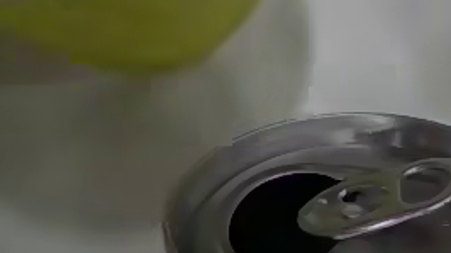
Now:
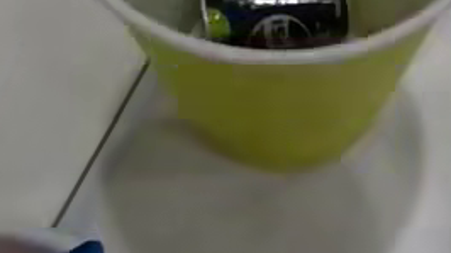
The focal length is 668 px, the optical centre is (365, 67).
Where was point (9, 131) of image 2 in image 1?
out of view
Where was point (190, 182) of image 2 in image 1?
[37, 97]
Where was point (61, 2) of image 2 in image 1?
out of view
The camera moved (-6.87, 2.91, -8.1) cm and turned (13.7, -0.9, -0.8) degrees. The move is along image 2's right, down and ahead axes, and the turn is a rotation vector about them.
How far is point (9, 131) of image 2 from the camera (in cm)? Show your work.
Same point in image 1: out of view, so can't triangulate
Depth by eye ≈ 47.1 cm
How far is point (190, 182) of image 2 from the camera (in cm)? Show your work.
Same point in image 1: (37, 97)
Lens distortion: small
With the camera's turn undone = (37, 97) rotated by (-13.7, 0.9, 0.8) degrees = (36, 256)
Shift in x = 36 - 190 = -154 px
Pixels from centre = 36 - 365 = -329 px
Depth = (focal length * move right - pixels from centre * move ahead) / shift = (668 * (-6.87) - (-329) * (-8.1)) / (-154) = (-4589.16 - 2664.9) / (-154) = -7254.06 / (-154) = 47.1 cm
